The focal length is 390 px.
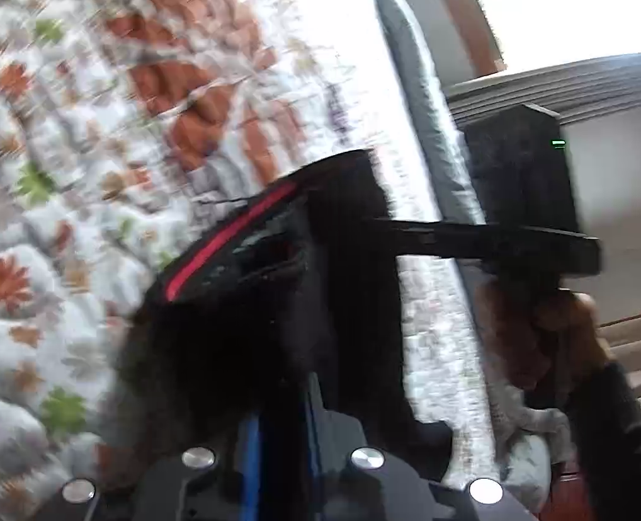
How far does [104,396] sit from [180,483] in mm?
44

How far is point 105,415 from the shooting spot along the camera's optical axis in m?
0.091

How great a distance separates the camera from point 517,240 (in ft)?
0.659

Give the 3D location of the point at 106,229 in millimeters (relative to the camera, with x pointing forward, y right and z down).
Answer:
(109, -67, -11)

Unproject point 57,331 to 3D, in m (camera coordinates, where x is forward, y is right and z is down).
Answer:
(0.084, -0.069, 0.018)

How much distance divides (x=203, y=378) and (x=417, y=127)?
118.5 centimetres

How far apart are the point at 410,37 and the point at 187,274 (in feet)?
4.578

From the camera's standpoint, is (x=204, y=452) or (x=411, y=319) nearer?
(x=204, y=452)

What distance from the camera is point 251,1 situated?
0.825 feet

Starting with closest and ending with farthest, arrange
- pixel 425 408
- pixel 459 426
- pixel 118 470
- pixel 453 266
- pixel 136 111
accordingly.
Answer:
pixel 118 470, pixel 136 111, pixel 425 408, pixel 459 426, pixel 453 266

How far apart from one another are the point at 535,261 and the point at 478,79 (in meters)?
1.966

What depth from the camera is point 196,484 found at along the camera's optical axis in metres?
0.067

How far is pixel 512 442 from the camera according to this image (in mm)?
1003

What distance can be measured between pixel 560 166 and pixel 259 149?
19.5cm

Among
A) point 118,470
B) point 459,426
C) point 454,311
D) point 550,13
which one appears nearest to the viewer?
point 118,470

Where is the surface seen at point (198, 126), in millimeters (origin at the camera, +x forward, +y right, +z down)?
(166, -55, -63)

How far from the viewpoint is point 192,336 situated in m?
0.130

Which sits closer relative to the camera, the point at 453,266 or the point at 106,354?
the point at 106,354

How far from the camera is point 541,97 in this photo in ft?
5.479

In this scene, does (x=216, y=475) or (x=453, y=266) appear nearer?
(x=216, y=475)

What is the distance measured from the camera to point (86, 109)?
109mm

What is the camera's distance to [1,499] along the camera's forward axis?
56 mm

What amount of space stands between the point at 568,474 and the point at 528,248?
5.063 ft
